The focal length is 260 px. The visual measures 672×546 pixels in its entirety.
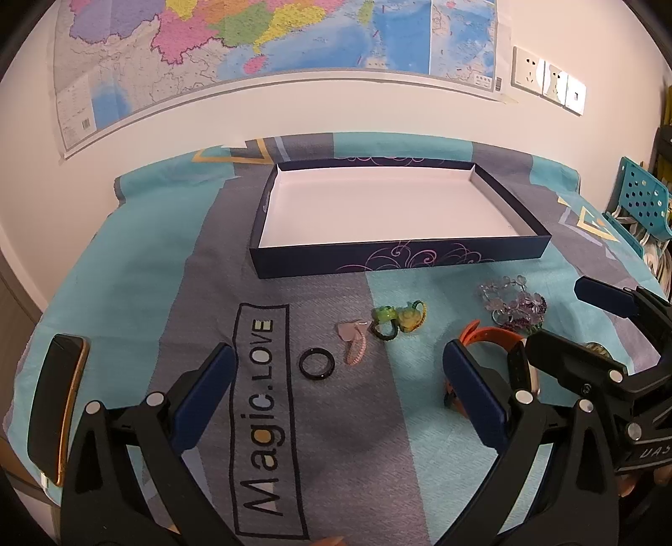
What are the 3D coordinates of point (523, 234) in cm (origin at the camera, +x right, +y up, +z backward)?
(22.1, 4.4, -25.0)

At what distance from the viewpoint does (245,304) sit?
0.620 ft

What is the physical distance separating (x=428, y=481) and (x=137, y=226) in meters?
0.419

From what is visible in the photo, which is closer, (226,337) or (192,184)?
(226,337)

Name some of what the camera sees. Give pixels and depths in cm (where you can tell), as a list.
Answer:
- black ring (317,364)
- dark blue box (399,259): 20.6 cm
- phone (55,403)
- blue perforated chair (638,197)

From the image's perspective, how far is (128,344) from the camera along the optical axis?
15.4 centimetres

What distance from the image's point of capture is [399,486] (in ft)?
0.323

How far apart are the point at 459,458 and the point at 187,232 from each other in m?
0.327

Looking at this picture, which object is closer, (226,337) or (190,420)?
(190,420)

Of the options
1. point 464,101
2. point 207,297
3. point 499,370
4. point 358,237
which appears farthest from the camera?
point 464,101

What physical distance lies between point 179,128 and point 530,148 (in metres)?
0.694

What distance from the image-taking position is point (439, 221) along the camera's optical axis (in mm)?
265

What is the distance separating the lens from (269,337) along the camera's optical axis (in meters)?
0.169

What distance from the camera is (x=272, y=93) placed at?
12.84 inches

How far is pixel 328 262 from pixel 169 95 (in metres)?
0.410

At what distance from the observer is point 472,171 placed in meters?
0.340

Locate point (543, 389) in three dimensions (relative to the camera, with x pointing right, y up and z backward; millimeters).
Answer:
(146, -85, -126)

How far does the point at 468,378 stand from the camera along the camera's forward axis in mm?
84
